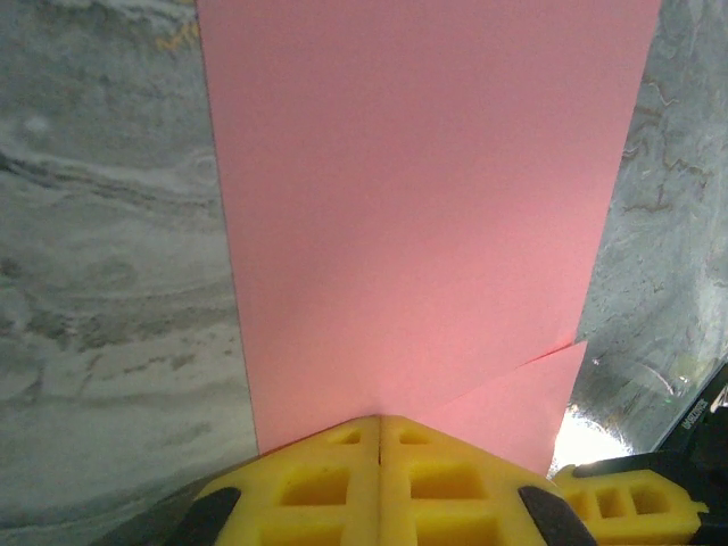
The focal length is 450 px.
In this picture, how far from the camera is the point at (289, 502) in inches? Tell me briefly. It's about 2.8 inches away.
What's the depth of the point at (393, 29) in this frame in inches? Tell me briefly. It's about 2.6 inches away.
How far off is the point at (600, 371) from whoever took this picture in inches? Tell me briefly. Its depth is about 7.0 inches.
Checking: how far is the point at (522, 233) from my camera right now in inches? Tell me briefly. 4.2 inches.
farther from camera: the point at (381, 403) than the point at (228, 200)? Yes.
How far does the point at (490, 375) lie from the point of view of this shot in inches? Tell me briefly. It's about 4.7 inches away.
